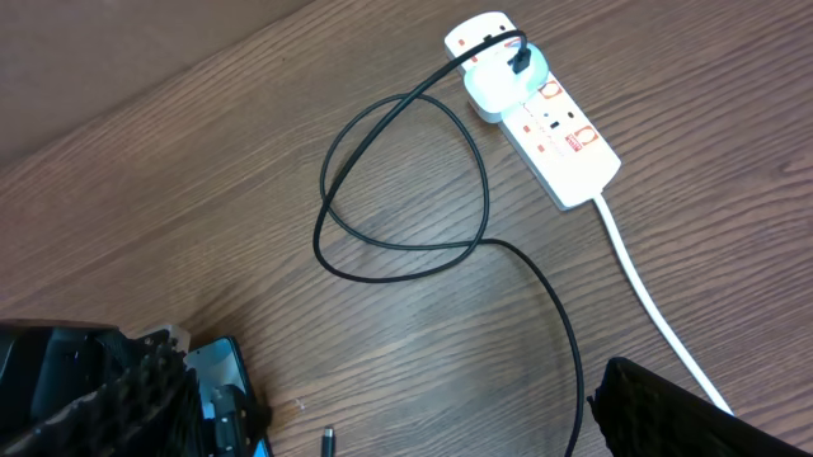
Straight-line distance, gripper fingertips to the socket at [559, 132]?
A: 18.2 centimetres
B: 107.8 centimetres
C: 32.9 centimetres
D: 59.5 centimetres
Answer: C: 32.9 centimetres
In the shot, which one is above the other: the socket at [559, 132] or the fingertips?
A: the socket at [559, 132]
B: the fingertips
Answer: A: the socket at [559, 132]
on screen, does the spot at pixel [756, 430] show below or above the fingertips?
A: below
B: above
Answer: A: below
